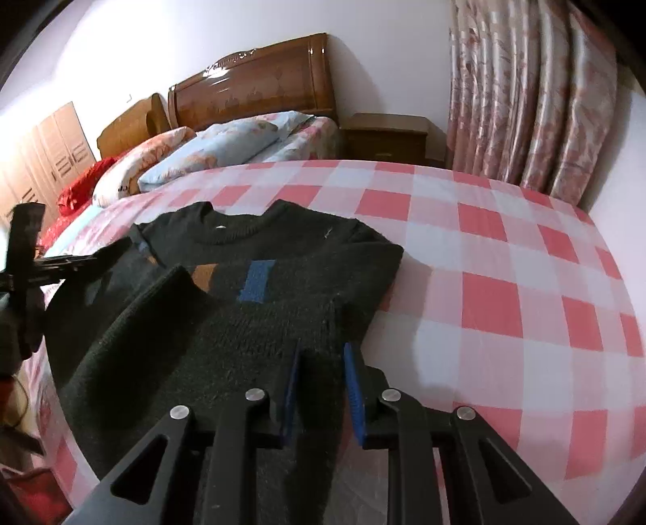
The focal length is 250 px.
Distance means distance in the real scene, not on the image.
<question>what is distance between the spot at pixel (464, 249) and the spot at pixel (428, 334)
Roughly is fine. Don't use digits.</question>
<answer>Ten centimetres.</answer>
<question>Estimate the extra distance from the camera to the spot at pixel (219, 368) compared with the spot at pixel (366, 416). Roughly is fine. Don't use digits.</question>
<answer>Seven centimetres.</answer>
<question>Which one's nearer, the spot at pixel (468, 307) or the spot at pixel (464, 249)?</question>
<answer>The spot at pixel (468, 307).</answer>
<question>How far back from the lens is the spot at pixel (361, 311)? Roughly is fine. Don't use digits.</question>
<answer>Sixteen centimetres.</answer>
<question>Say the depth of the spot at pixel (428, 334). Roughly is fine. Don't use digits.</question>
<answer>Sixteen centimetres.</answer>
